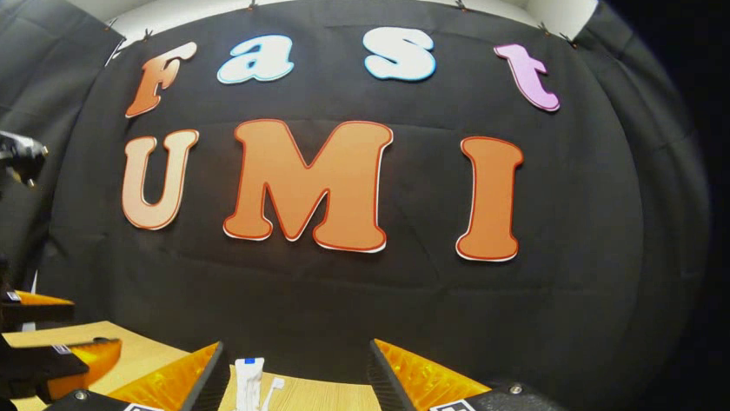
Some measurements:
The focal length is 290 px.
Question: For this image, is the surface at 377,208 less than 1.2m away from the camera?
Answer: Yep.

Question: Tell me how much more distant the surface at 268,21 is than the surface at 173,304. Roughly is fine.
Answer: Approximately 0.10m.

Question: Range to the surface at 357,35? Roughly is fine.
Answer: Approximately 0.61m.

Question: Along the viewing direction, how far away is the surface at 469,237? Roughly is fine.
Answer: Approximately 0.55m.

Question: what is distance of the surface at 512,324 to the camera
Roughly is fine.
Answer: Approximately 0.53m.

